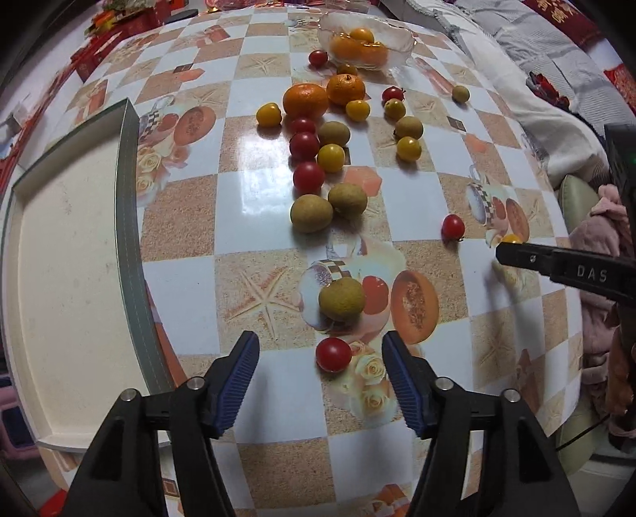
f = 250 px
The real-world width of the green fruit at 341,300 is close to 28 millimeters.
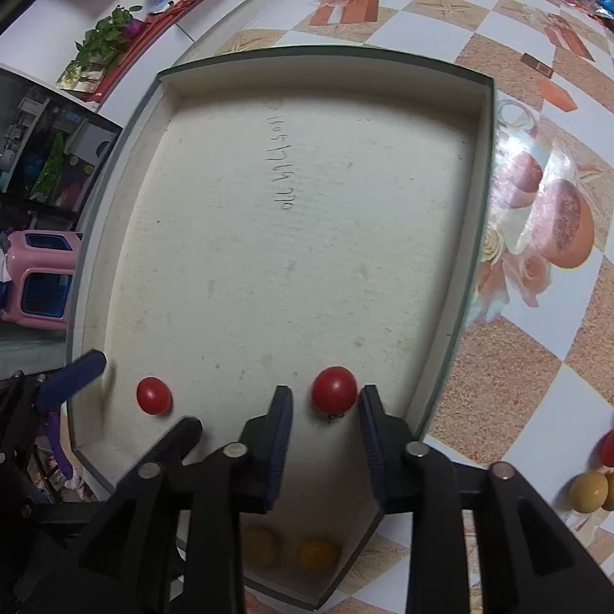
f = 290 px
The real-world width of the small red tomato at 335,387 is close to 19 millimeters.
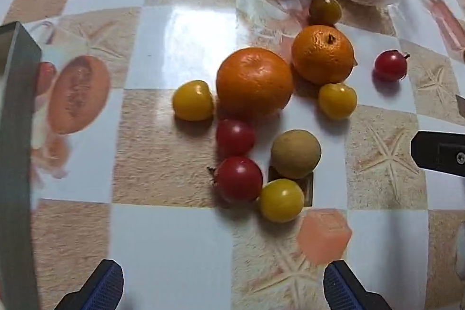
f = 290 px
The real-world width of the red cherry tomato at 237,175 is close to 23 millimeters.
